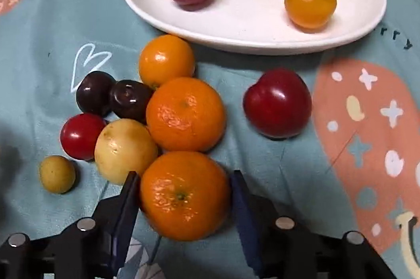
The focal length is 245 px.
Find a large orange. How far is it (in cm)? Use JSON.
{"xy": [186, 194], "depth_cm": 10.0}
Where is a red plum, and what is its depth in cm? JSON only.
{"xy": [277, 103], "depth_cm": 12.0}
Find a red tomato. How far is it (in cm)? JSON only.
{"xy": [81, 135], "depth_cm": 14.1}
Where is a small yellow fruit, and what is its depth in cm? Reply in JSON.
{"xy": [57, 175], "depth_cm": 13.7}
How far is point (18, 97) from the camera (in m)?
0.203
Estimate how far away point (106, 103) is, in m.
0.157
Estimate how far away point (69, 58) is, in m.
0.210
